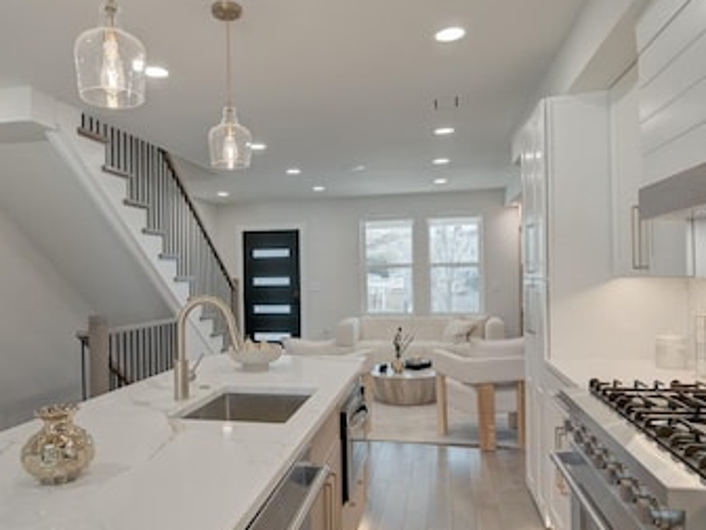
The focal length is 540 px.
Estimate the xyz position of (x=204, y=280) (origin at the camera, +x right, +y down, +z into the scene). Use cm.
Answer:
(-177, 19, 621)

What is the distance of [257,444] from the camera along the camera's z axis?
144 centimetres

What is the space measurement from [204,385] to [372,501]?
68.8 inches

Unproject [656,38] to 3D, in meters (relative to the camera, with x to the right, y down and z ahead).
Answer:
(0.95, -0.72, 1.86)

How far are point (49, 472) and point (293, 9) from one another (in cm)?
216

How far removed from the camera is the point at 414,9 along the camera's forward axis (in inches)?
101

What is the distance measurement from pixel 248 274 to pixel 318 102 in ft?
18.7

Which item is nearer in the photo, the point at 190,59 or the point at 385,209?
the point at 190,59

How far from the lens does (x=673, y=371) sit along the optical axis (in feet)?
8.18

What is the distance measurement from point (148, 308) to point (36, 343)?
1152 millimetres

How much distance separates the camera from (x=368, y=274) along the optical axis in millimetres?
8787

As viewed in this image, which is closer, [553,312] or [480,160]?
[553,312]

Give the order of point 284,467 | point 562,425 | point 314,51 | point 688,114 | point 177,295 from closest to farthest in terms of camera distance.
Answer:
point 284,467 < point 688,114 < point 562,425 < point 314,51 < point 177,295

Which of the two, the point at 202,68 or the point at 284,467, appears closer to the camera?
the point at 284,467

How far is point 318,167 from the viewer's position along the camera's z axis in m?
6.16

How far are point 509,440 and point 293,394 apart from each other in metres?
3.21

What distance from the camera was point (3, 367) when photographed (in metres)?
4.71

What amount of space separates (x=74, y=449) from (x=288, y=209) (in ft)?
26.1

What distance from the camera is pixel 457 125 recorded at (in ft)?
15.3

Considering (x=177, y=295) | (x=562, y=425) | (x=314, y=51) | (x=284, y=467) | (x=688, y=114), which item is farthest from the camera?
(x=177, y=295)

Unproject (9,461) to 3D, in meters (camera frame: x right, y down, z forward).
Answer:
(-0.87, 0.49, 1.27)

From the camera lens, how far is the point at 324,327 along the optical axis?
8832mm

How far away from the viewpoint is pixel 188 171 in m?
7.23
